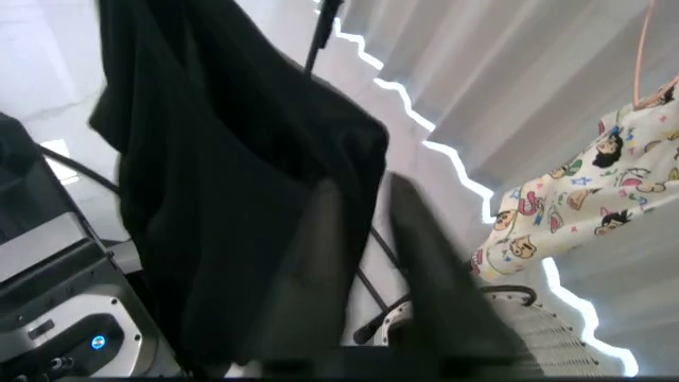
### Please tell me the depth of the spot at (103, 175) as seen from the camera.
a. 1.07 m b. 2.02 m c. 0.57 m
a

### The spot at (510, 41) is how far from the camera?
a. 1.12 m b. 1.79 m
a

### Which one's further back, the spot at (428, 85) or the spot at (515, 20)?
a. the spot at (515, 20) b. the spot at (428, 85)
b

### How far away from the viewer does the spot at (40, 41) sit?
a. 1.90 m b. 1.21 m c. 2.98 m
b

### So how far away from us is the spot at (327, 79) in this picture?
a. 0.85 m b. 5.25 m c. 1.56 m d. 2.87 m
c

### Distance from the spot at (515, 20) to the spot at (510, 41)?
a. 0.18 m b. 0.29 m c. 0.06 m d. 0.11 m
c

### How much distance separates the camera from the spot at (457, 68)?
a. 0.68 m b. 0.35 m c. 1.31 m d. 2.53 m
c

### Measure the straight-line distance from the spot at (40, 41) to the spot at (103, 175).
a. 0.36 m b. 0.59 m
b

